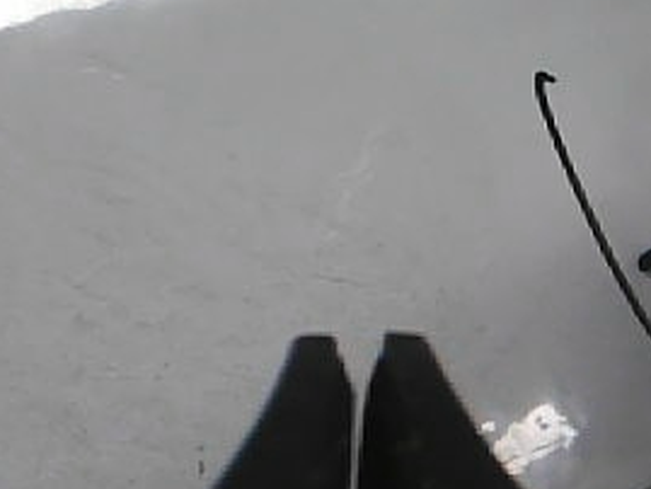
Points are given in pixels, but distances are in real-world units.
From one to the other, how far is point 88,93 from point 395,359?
206 millimetres

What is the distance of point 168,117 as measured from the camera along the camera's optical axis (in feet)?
1.00

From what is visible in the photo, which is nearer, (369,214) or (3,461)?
(3,461)

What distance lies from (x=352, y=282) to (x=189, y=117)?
0.06 m

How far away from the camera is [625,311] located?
13.95 inches

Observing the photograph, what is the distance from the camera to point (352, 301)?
0.32 m

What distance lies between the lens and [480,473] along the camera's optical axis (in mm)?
88

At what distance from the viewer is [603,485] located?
1.090 feet

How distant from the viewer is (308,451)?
0.09 metres

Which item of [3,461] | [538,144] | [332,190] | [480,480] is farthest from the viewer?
[538,144]

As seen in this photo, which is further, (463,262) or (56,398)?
(463,262)

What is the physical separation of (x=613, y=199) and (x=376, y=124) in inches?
3.24

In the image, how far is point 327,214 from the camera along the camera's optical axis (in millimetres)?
318

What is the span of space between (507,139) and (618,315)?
0.199ft

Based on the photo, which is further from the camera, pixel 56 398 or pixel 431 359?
pixel 56 398

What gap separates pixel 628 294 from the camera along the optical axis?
35.6cm

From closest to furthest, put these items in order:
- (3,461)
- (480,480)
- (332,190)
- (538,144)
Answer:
(480,480) → (3,461) → (332,190) → (538,144)

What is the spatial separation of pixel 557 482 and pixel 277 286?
0.303ft

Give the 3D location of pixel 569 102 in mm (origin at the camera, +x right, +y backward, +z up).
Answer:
(76, -365, 43)

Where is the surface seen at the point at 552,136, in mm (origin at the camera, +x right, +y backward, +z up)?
(69, -358, 32)

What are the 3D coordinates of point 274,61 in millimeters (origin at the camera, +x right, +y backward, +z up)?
(-14, -322, 50)

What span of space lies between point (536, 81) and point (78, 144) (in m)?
0.14

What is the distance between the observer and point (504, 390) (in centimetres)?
32.8
